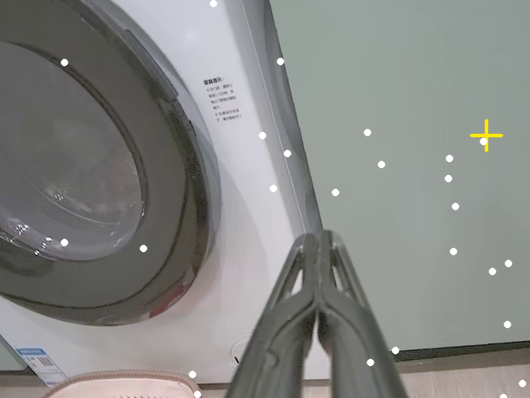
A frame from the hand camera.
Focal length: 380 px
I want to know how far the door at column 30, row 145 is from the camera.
About 54.6 cm
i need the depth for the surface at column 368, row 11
About 34.9 cm
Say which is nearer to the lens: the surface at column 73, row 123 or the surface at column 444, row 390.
The surface at column 73, row 123
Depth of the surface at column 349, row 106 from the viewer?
About 40.0 cm
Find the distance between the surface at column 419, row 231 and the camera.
About 46.2 cm
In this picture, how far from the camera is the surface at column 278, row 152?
About 45.0 cm
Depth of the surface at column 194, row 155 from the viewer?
About 41.5 cm
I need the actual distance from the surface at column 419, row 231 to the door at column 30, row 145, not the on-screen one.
About 53.3 cm
